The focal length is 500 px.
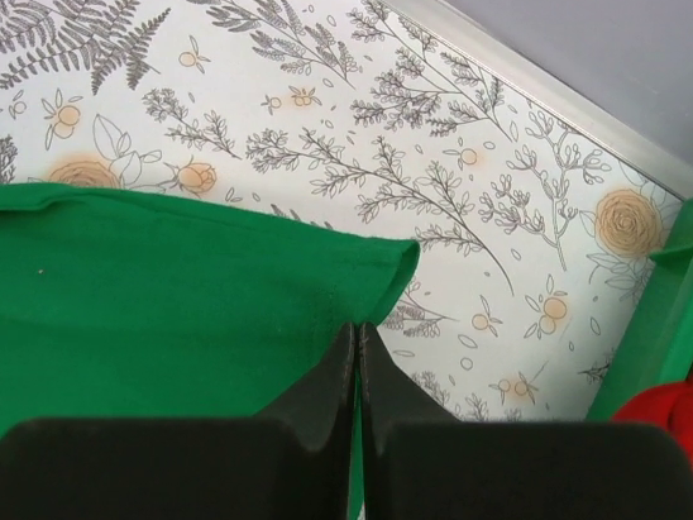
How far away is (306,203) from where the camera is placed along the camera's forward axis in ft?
0.852

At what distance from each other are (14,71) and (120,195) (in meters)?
0.097

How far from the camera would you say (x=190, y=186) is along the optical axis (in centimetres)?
25.7

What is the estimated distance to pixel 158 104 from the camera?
26.2 cm

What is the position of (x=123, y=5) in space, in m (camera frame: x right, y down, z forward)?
(-0.119, -0.135, 0.269)

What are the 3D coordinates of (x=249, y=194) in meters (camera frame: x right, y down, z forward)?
(-0.050, -0.034, 0.258)

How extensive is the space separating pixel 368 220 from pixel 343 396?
6.96 inches

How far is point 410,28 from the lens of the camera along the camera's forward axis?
279 mm

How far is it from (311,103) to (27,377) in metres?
0.192

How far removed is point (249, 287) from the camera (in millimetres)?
224

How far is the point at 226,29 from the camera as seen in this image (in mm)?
271

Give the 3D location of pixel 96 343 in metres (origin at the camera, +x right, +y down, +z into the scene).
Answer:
(-0.114, 0.038, 0.229)

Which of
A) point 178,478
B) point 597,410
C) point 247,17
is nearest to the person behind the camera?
point 178,478

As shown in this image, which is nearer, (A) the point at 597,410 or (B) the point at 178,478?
(B) the point at 178,478

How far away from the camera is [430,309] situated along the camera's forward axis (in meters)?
0.256

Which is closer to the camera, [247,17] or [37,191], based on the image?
[37,191]

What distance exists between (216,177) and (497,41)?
0.178 meters

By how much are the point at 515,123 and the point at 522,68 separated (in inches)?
1.39

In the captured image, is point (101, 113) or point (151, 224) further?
point (101, 113)

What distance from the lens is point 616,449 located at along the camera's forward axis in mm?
32

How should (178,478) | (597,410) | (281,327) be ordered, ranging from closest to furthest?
1. (178,478)
2. (281,327)
3. (597,410)

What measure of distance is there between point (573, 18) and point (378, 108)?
114 millimetres

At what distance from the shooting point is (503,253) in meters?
0.263
